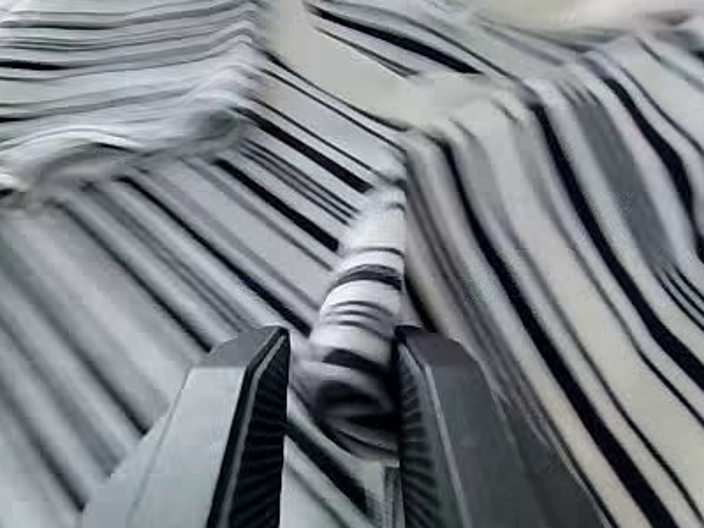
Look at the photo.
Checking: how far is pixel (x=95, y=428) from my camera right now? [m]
0.129m

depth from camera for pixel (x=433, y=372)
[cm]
7.4cm

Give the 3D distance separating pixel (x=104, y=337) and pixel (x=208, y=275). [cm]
3.2cm

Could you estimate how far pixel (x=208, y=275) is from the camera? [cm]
14.9cm

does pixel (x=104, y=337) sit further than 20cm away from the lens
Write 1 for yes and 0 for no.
0

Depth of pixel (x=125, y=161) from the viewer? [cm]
16.9cm

